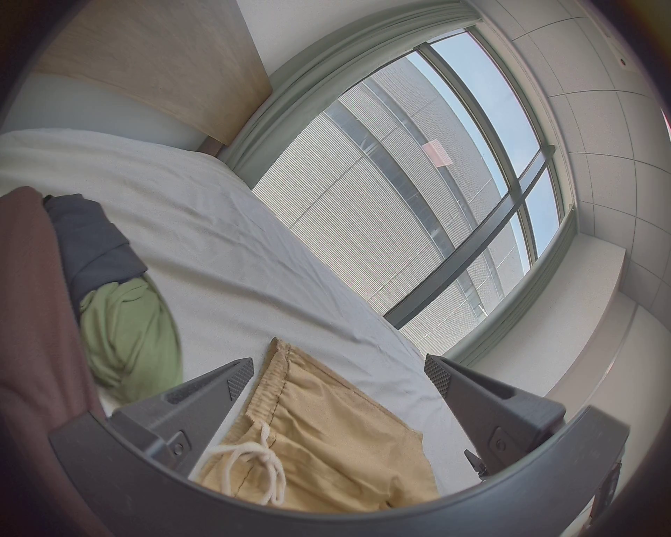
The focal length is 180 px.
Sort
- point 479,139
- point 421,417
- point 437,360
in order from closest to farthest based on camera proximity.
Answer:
point 437,360 → point 421,417 → point 479,139

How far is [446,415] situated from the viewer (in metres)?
0.65

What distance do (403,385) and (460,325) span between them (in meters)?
1.25

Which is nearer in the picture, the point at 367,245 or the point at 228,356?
the point at 228,356

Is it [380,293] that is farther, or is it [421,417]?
[380,293]

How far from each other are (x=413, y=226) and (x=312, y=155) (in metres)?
0.82

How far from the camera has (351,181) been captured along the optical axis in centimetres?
104.8

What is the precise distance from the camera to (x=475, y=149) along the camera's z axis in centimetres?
101.5

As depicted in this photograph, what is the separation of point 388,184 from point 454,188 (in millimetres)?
545

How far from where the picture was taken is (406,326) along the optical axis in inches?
52.81

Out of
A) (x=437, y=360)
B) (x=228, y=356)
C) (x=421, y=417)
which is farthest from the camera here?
(x=421, y=417)

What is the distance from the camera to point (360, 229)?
116.1cm

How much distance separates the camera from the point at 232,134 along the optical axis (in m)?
0.72

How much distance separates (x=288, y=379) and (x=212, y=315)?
0.451 feet

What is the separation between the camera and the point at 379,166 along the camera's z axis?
3.374ft

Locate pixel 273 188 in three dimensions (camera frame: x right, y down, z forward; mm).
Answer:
(-372, -485, 1005)

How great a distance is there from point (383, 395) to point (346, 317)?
0.29m

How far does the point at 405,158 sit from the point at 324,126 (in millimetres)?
549

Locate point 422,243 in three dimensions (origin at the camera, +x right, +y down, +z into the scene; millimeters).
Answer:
(642, -182, 1243)

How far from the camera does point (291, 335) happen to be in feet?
1.08

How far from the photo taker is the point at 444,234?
1.24m

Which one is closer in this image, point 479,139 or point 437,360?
point 437,360

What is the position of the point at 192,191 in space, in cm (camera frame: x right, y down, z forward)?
(-37.7, -20.3, 37.8)
